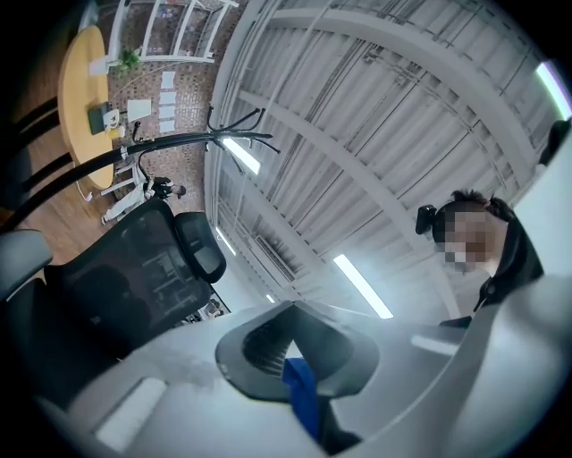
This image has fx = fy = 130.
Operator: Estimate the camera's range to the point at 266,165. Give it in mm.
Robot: 2399
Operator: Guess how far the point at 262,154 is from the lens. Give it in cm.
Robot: 234.5
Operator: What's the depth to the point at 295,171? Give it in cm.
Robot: 209.9
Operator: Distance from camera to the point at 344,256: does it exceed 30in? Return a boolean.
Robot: True
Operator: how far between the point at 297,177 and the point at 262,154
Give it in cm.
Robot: 89.5
